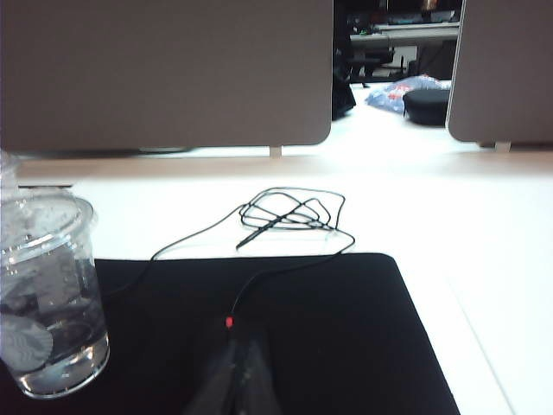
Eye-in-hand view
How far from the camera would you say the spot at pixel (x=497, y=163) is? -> 64.2 centimeters
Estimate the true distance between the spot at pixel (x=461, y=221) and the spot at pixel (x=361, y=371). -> 27.1 centimeters
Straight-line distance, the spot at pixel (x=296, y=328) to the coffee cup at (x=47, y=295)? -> 18.1 centimeters
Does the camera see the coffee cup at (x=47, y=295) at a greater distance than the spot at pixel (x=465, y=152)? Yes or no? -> No
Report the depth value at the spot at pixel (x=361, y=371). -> 28.2 centimeters
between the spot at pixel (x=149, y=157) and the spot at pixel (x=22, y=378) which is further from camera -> The spot at pixel (x=149, y=157)
